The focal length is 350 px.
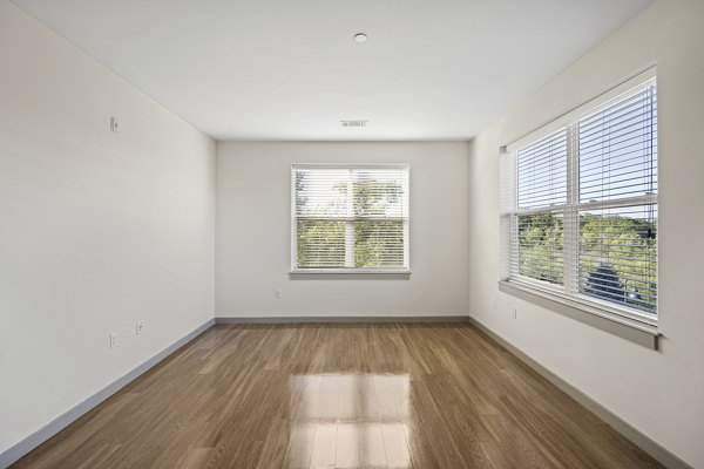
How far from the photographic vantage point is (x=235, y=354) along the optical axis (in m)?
3.75

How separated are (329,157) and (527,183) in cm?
262

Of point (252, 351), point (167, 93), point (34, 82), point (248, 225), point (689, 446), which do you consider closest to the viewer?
point (689, 446)

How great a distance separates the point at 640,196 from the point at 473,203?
2713mm

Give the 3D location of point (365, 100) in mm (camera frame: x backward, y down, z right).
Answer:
(-3422, -1316, 132)

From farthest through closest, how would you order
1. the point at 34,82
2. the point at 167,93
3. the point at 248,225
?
the point at 248,225, the point at 167,93, the point at 34,82

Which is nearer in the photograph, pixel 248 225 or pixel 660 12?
pixel 660 12

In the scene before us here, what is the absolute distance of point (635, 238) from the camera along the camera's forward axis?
2.27 metres

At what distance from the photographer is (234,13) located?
6.85ft

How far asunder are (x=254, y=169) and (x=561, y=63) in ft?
12.5

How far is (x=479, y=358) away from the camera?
361cm

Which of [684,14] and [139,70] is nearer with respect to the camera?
[684,14]

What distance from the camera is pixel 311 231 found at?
5062 millimetres

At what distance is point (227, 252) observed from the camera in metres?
5.00

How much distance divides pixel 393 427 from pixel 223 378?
5.42 ft

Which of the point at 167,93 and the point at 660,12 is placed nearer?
the point at 660,12

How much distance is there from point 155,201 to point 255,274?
1.85 meters

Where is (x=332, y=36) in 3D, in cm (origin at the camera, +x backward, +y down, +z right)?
(-233, -132, -13)

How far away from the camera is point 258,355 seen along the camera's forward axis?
3.71 meters

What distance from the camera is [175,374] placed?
323cm

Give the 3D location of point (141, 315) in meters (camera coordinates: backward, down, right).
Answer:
(-3.24, 0.76, -1.95)

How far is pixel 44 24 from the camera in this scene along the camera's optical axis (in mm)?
2180

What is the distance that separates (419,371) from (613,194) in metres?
2.14
